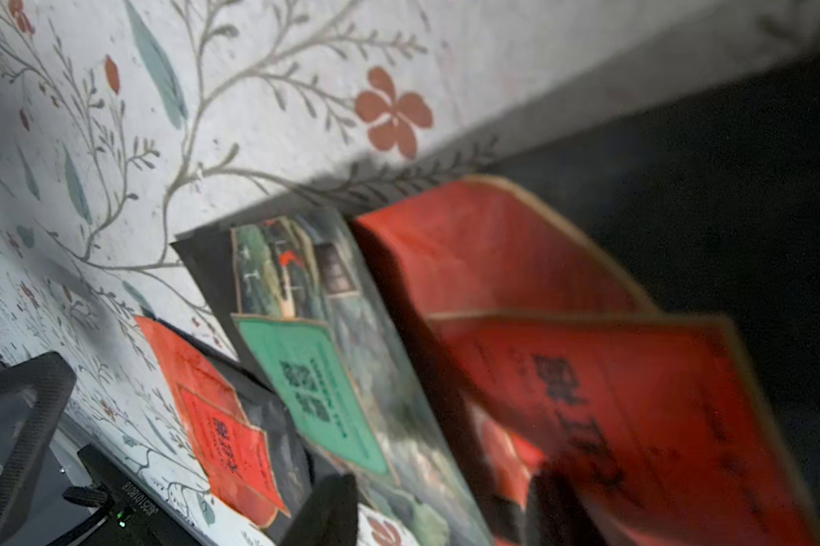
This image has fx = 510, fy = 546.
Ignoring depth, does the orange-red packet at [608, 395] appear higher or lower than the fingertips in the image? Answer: In the image, the orange-red packet at [608, 395] appears higher than the fingertips.
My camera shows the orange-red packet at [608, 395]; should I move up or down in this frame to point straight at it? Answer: Direction: up.
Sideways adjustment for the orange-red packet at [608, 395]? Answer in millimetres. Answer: Best guess: 24 millimeters to the right.
